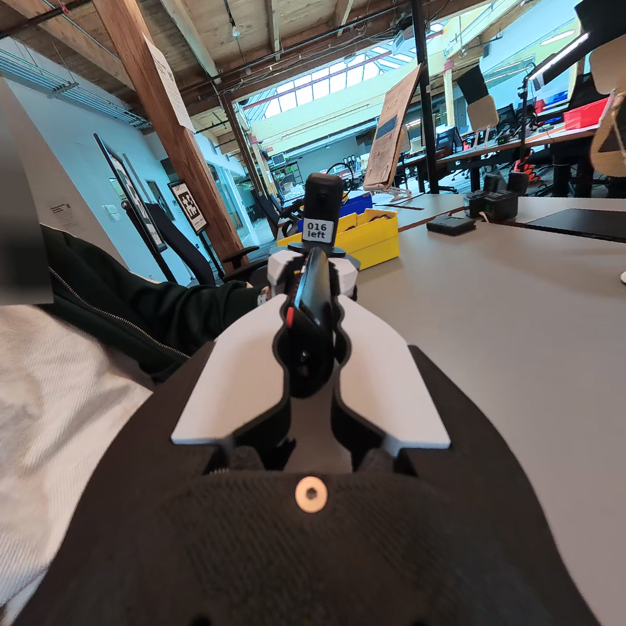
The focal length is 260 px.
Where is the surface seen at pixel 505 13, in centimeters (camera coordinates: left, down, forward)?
(-364.5, -566.1, 496.4)

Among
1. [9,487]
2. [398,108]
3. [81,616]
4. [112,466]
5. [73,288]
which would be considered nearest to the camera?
[81,616]

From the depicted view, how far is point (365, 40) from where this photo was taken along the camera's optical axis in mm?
4941

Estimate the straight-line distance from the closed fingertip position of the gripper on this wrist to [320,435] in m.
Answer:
0.17

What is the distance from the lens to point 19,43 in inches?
116.02

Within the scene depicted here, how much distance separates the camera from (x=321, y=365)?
112mm

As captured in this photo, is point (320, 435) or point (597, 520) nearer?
point (597, 520)

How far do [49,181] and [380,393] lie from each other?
4543 millimetres

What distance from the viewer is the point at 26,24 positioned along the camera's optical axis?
8.127ft

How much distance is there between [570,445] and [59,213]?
180.36 inches

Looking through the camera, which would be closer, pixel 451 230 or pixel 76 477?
pixel 76 477

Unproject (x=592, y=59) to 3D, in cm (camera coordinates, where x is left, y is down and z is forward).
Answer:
(-145.8, -132.4, 137.1)

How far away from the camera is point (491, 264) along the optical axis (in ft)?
1.50

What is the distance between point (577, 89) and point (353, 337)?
13.491 feet

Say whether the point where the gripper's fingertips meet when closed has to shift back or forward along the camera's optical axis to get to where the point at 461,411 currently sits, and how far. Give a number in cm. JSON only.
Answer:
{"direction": "back", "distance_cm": 7.4}

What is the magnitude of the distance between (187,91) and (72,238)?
622.8cm

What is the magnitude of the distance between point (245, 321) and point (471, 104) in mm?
3141

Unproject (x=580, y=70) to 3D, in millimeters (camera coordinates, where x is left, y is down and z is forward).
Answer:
(-5011, -4552, 4926)

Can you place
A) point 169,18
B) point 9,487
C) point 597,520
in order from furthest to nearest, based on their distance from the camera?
point 169,18 > point 9,487 > point 597,520

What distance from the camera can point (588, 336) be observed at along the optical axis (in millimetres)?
263

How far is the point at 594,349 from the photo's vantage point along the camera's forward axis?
0.813 ft

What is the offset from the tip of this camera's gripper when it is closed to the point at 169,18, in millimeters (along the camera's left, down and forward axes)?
(1924, -3952, 3381)

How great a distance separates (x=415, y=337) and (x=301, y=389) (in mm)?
272

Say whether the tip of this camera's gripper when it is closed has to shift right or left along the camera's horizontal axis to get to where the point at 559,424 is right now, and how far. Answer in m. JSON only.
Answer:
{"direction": "right", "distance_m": 0.190}

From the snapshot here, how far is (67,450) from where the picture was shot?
0.836 feet

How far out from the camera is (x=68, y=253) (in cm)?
34.8

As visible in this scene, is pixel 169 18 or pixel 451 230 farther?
pixel 169 18
